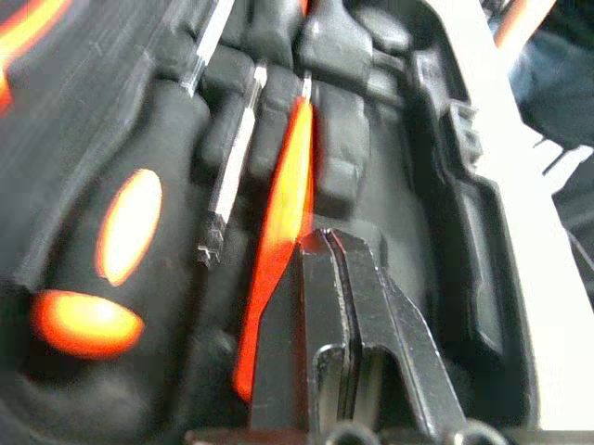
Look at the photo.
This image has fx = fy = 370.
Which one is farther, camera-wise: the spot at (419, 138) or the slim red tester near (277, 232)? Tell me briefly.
It's the spot at (419, 138).
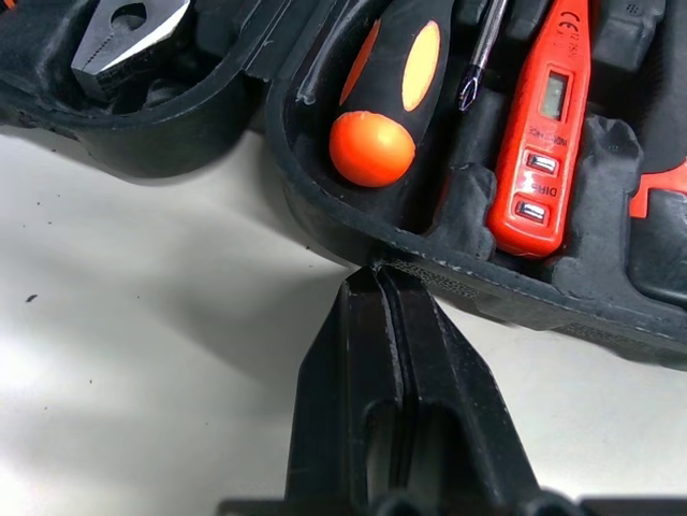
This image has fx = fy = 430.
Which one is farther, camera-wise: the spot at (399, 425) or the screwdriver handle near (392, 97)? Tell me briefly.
It's the screwdriver handle near (392, 97).
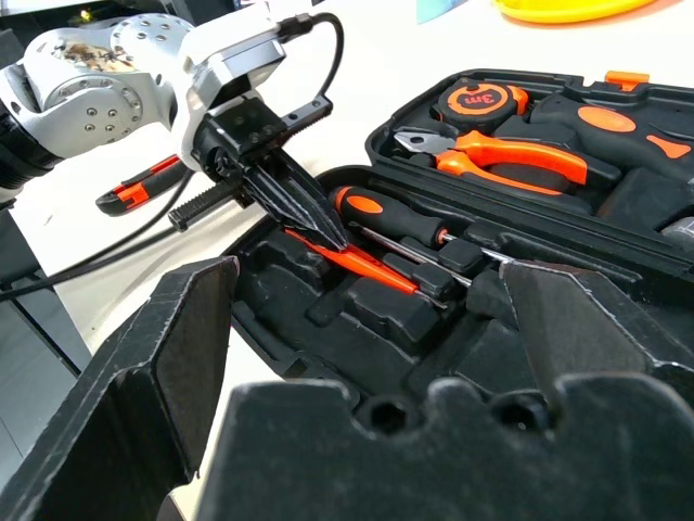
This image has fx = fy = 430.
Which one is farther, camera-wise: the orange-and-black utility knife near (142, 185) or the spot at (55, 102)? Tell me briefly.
It's the orange-and-black utility knife near (142, 185).
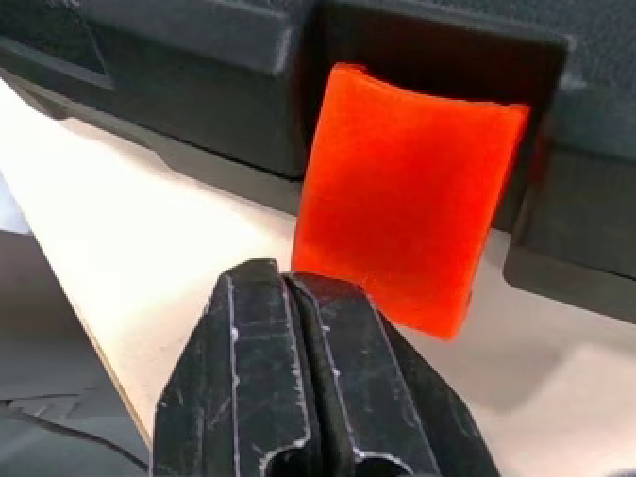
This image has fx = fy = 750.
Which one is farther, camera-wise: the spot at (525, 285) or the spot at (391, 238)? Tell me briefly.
It's the spot at (525, 285).
